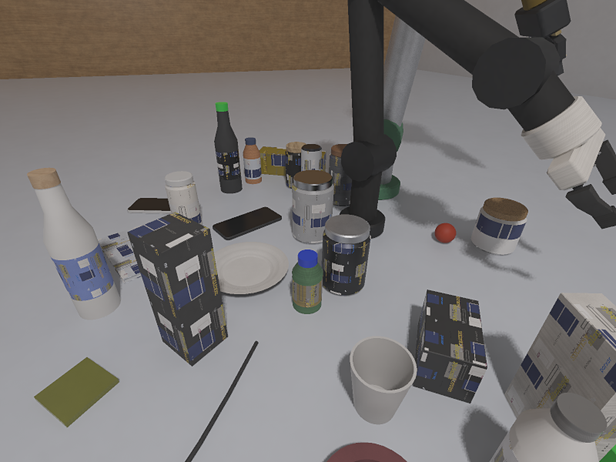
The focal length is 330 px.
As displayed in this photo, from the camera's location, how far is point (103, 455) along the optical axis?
1.141 ft

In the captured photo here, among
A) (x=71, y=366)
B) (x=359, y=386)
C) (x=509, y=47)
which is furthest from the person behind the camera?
(x=71, y=366)

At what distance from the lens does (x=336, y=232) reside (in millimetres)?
507

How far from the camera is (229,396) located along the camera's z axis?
1.328ft

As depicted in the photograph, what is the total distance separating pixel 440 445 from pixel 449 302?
0.558 ft

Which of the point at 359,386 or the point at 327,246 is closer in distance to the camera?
the point at 359,386

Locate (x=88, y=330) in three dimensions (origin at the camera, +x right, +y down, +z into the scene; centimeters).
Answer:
(-32.8, 14.9, 49.0)

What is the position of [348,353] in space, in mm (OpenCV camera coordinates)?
(57, 173, 461)

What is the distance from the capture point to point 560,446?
0.243 m

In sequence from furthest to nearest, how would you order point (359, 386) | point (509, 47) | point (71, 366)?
point (71, 366)
point (509, 47)
point (359, 386)

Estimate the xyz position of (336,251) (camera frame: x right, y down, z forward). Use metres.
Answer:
(0.045, 0.032, 0.512)

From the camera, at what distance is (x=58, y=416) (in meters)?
0.374

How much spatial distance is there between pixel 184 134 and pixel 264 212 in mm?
826

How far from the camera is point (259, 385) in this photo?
41.9cm

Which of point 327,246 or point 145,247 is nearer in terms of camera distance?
point 145,247

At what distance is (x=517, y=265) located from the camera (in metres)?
0.641

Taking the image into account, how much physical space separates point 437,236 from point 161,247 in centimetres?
55.1

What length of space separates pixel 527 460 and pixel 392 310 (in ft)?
0.924

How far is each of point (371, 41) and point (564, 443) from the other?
57.4 cm

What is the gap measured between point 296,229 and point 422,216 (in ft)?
1.075

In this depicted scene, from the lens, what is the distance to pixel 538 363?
13.81 inches

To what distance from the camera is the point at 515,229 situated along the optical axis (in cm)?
63.2

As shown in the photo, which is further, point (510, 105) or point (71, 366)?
point (71, 366)
